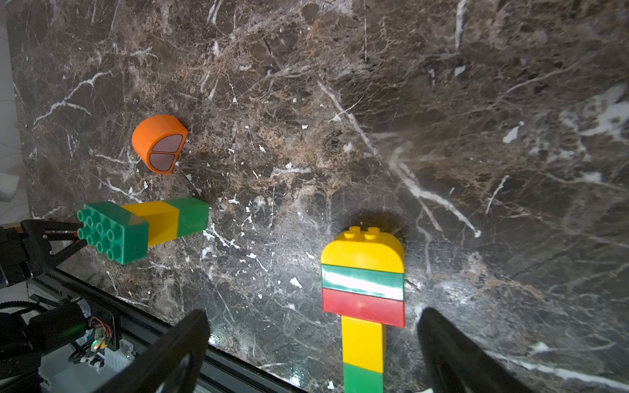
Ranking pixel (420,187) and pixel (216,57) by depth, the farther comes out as pixel (216,57).
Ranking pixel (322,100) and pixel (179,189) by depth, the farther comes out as pixel (179,189).
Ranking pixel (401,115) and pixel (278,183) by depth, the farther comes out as pixel (278,183).
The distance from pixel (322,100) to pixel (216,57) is 138 millimetres.
